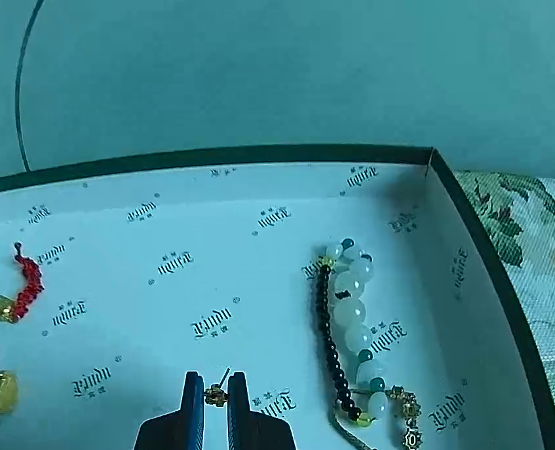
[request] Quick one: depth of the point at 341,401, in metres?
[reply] It's 0.144 metres away.
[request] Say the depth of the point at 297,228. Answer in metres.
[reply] 0.219 metres, roughly.
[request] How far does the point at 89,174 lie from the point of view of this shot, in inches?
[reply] 8.6 inches from the camera.
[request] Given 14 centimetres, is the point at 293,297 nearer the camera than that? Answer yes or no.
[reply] no
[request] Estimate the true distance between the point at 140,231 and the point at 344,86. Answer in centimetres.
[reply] Approximately 17.0 centimetres.
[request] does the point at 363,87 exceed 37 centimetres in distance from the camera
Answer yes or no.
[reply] no
